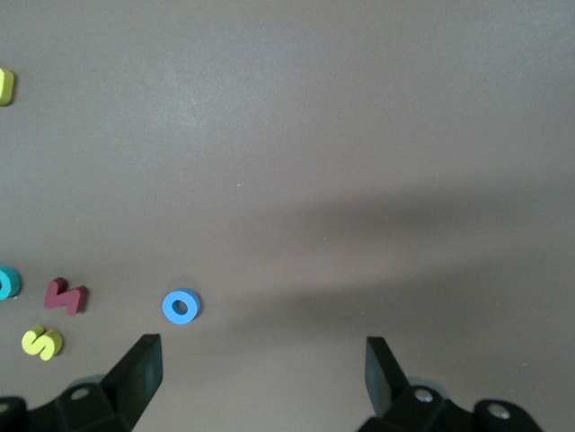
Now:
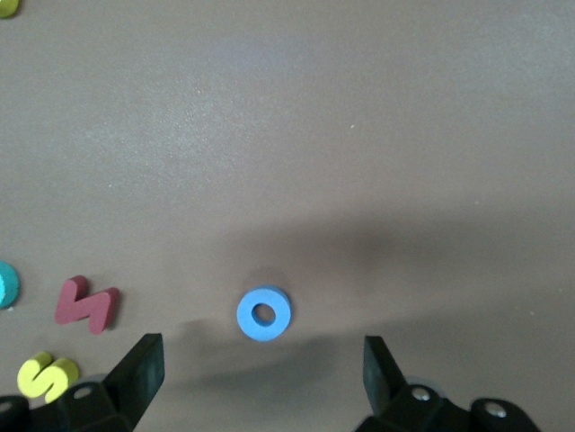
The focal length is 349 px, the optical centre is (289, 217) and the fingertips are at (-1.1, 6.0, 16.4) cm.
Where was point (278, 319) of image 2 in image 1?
[189, 311]
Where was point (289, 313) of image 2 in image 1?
[197, 307]
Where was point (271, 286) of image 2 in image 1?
[186, 289]
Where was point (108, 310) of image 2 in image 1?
[78, 301]
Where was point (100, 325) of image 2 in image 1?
[74, 310]
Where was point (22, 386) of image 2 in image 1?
[24, 347]
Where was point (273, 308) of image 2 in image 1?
[186, 303]
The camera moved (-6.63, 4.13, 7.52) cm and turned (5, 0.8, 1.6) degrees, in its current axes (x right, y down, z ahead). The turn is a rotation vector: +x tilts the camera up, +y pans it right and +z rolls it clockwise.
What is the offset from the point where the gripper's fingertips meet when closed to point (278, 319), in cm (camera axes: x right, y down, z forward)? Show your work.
In image 1: (189, 311)
Lens distortion: small
Without the rotation = (189, 311) rotated by (-5, -0.8, -1.6) degrees = (184, 348)
Shift in x = 184 - 278 = -94 px
Pixels from centre = 184 - 289 = -105 px
Depth = (focal length * move right - pixels from centre * move ahead) / shift = (349 * (-6.63) - (-105) * 7.52) / (-94) = (-2313.87 - (-789.6)) / (-94) = -1524.27 / (-94) = 16.2 cm
Right of the camera = (x - centre x) * depth / focal length = (278 - 289) * 16.2 / 349 = -0.5 cm
Down from the camera = (y - centre y) * depth / focal length = (319 - 217) * 16.2 / 349 = 4.7 cm
From the fingertips = (right, down, depth) - fingertips = (-0.5, 4.7, 16.2) - (-1.1, 6.0, 16.4) = (0.6, -1.3, -0.2) cm
Between the fingers? maybe
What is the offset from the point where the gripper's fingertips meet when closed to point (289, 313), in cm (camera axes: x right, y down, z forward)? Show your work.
In image 1: (197, 307)
Lens distortion: small
Without the rotation = (197, 307) rotated by (-5, -0.8, -1.6) degrees = (192, 343)
Shift in x = 192 - 289 = -97 px
Pixels from centre = 192 - 289 = -97 px
Depth = (focal length * move right - pixels from centre * move ahead) / shift = (349 * (-6.63) - (-97) * 7.52) / (-97) = (-2313.87 - (-729.44)) / (-97) = -1584.43 / (-97) = 16.3 cm
Right of the camera = (x - centre x) * depth / focal length = (289 - 289) * 16.3 / 349 = 0.0 cm
Down from the camera = (y - centre y) * depth / focal length = (313 - 217) * 16.3 / 349 = 4.5 cm
From the fingertips = (right, down, depth) - fingertips = (0.0, 4.5, 16.3) - (-1.1, 6.0, 16.4) = (1.1, -1.5, -0.1) cm
Between the fingers? maybe
